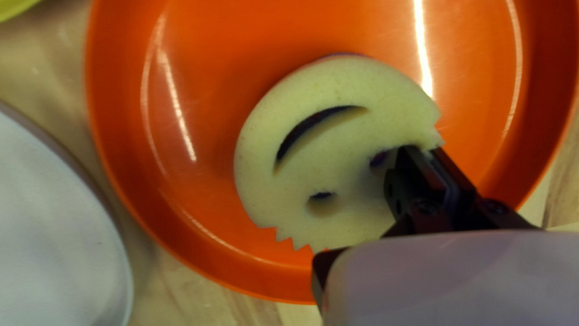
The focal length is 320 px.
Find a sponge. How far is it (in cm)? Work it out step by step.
Pixel: (314, 163)
Edges: (277, 240), (386, 64)
Span in the image = sqrt((386 - 277)^2 + (240 - 64)^2) = 207 px
True span ≈ 10.2 cm
Distance from the camera = focal length * true span / span in the image = 320 * 10.2 / 207 = 15.8 cm
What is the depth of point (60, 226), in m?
0.197
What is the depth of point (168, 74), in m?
0.164
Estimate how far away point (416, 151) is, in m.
0.140
